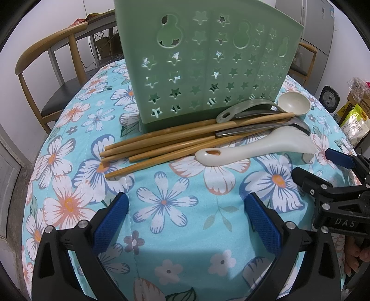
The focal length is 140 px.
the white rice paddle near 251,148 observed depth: 12.7 centimetres
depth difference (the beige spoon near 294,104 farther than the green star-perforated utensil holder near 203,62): 7.1 centimetres
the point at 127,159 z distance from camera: 12.9 centimetres
